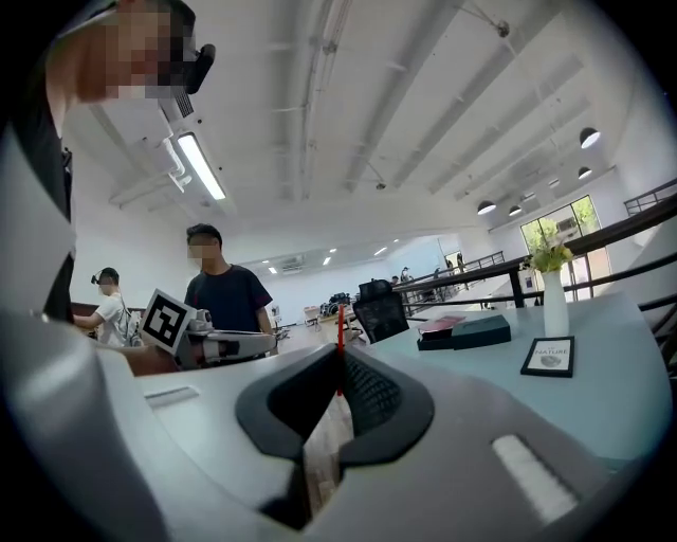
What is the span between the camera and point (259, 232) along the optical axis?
316.6cm

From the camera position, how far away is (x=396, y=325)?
139.3cm

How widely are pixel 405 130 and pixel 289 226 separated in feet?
10.184

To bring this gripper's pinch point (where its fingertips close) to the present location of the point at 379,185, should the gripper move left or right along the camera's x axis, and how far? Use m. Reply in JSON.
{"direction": "right", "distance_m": 0.715}

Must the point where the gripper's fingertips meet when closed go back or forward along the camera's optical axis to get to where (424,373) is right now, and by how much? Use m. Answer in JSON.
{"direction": "back", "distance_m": 0.040}

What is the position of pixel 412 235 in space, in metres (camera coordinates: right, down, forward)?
(1.963, -0.869, 4.215)

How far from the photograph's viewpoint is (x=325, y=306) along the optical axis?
9.947ft

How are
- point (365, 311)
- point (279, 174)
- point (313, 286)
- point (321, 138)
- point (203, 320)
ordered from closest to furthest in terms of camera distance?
point (203, 320) → point (365, 311) → point (321, 138) → point (279, 174) → point (313, 286)

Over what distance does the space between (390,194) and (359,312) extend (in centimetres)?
395.4

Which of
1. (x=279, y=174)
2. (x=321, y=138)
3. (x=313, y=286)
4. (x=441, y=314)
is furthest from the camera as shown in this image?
(x=313, y=286)

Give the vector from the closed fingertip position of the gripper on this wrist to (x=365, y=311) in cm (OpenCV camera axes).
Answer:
(21.9, 35.4, 128.7)

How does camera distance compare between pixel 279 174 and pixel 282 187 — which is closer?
pixel 279 174

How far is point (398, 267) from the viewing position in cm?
550.2

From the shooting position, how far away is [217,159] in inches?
73.94

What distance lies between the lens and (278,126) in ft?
5.911

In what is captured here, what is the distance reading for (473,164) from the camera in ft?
10.440

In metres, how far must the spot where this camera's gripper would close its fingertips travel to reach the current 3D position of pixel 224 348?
0.174

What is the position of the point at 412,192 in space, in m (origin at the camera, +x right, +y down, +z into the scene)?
(2.136, -2.270, 4.381)

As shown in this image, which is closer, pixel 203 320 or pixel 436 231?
pixel 203 320

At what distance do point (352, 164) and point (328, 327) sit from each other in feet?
11.430

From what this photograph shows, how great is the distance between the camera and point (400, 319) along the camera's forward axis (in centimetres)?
142.9

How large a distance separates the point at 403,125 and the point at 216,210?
4.165 metres

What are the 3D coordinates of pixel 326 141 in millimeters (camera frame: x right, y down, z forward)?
(-272, -2181, 2354)

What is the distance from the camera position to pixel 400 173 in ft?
12.316

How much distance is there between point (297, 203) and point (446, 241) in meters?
5.025

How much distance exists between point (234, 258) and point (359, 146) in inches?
132.10

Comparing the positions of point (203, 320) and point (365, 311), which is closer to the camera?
point (203, 320)
